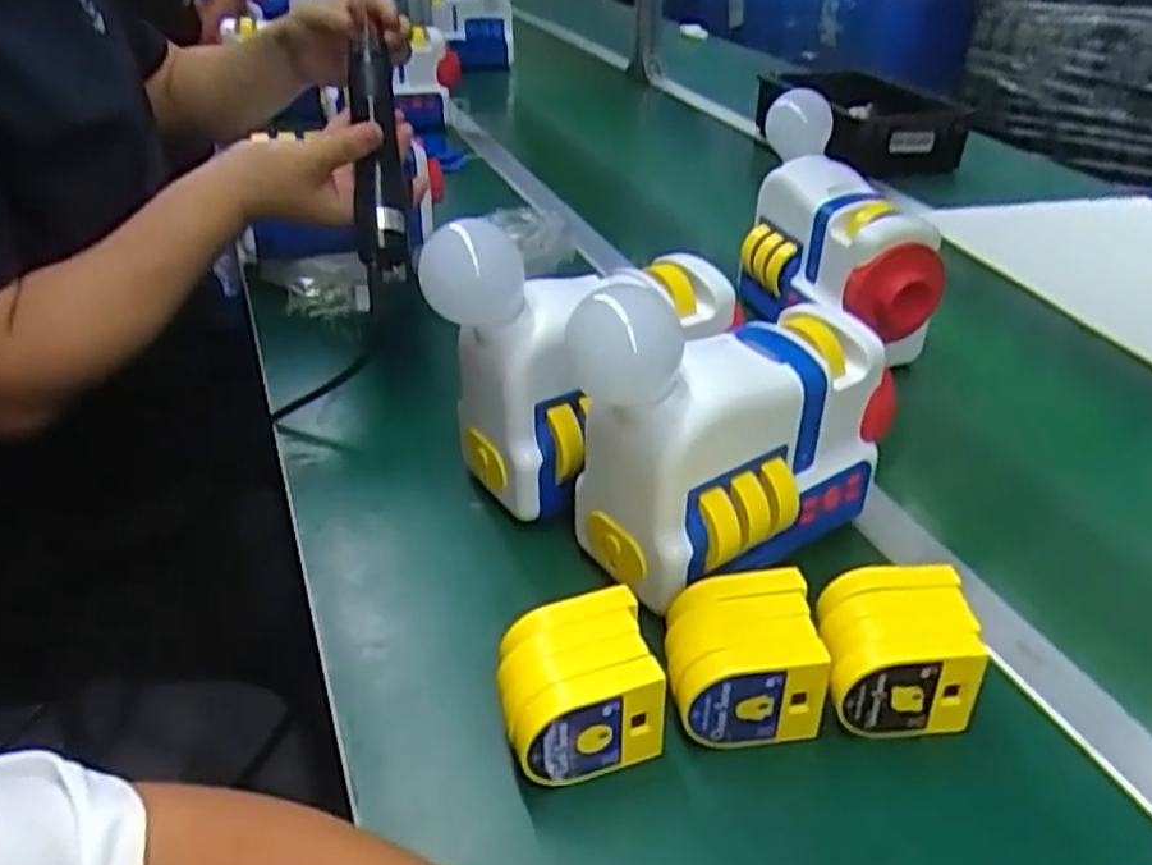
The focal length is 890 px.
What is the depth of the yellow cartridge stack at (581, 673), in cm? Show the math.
Edge pixels: (554, 602), (606, 775)
True size ≈ 9.3 cm
Size in the image = √((606 − 554)² + (775 − 602)²) = 181 px
Depth = focal length × true size / size in the image = 890 × 9.3 / 181 = 45.7 cm
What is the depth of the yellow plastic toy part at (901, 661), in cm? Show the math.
Edge pixels: (824, 646), (986, 646)
True size ≈ 8.8 cm
Size in the image = 986 − 824 = 162 px
Depth = focal length × true size / size in the image = 890 × 8.8 / 162 = 48.3 cm
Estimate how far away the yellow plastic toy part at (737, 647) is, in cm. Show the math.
Edge pixels: (746, 571), (746, 748)
True size ≈ 9.5 cm
Size in the image = 748 − 571 = 177 px
Depth = focal length × true size / size in the image = 890 × 9.5 / 177 = 47.8 cm
